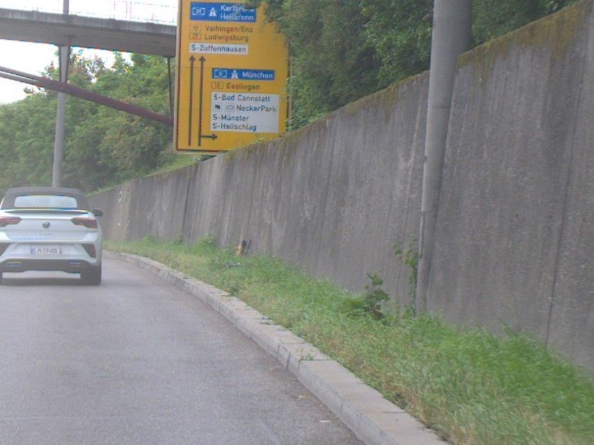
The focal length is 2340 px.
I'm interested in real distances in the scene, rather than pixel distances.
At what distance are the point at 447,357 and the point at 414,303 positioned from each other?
275 inches

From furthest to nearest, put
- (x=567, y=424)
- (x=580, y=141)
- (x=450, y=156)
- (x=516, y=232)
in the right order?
(x=450, y=156) → (x=516, y=232) → (x=580, y=141) → (x=567, y=424)

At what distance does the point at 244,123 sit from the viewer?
54.4 m

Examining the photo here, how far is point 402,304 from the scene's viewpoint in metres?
23.0

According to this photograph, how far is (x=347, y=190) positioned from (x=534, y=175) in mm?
12854

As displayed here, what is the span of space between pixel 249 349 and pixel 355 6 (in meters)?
17.5

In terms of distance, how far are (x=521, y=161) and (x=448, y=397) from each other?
18.3 ft

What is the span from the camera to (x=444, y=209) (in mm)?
21834

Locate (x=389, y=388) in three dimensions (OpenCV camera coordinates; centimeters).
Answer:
(61, 110, 1560)

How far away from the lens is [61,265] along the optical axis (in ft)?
116

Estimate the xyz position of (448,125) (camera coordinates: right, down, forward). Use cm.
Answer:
(147, -94, 2294)

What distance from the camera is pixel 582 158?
1635cm

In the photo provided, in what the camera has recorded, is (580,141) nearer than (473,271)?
Yes

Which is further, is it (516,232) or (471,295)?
(471,295)

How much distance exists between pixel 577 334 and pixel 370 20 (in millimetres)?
21817

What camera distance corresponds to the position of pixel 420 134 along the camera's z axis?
24872mm

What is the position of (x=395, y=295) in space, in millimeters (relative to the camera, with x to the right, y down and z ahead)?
(911, 672, 21838)

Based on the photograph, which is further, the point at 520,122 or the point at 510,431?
the point at 520,122

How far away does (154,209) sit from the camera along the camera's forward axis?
2685 inches

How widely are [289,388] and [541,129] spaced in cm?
289

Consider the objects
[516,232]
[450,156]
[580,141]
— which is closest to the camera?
[580,141]

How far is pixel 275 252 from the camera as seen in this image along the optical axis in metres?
36.9

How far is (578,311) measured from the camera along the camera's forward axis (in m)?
15.7
